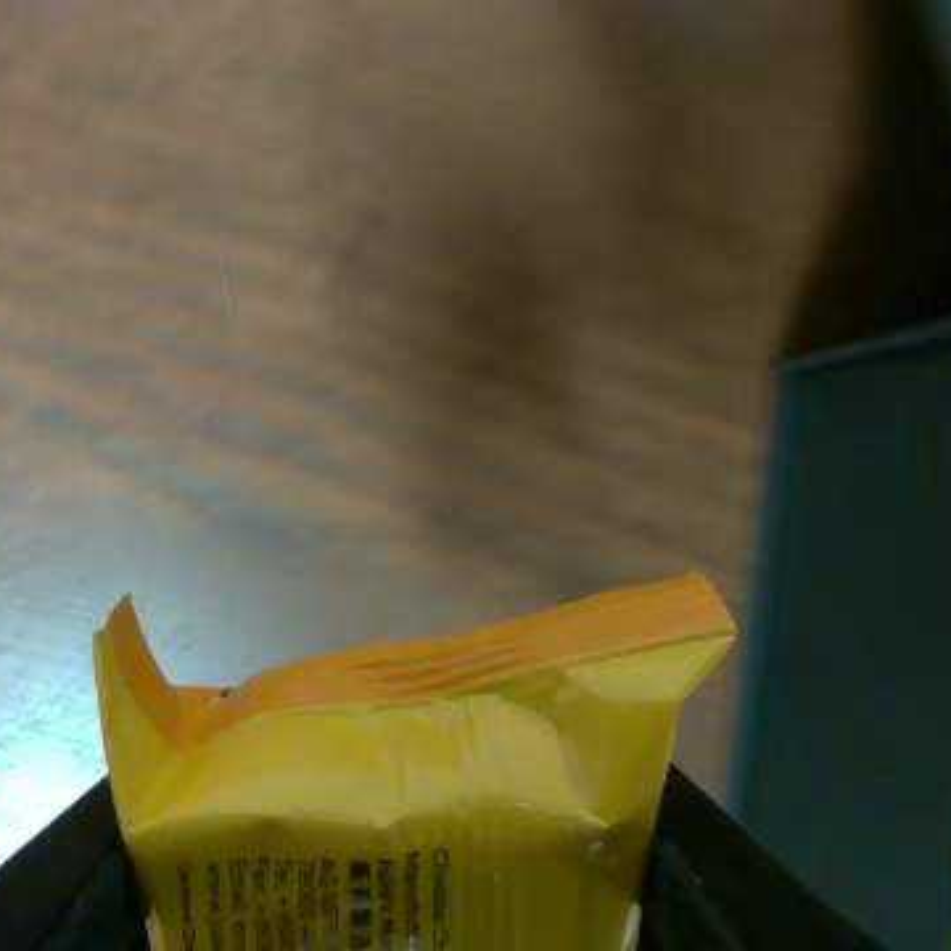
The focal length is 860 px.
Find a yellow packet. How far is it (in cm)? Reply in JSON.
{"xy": [392, 801], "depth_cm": 7.1}
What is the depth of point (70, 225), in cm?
20.5
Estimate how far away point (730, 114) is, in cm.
21.7
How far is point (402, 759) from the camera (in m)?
0.074
